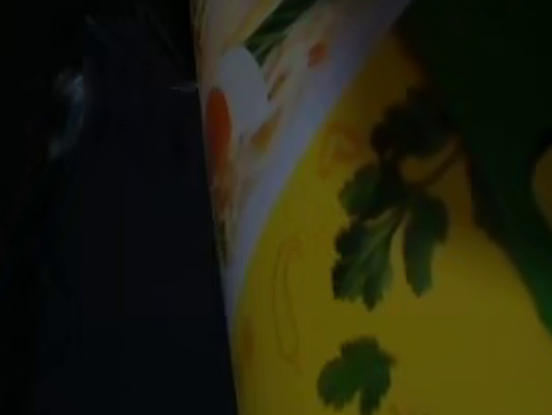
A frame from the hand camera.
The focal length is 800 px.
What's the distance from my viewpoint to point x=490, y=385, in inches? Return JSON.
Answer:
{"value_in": 2.4}
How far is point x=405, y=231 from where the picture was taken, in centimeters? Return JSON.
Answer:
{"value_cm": 6.5}
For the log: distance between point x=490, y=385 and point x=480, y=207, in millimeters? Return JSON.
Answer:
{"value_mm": 14}
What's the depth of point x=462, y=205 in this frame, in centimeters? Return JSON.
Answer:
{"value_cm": 6.3}
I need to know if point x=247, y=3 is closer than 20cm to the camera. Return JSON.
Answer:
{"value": true}
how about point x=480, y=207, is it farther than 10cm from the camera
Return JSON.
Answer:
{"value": false}
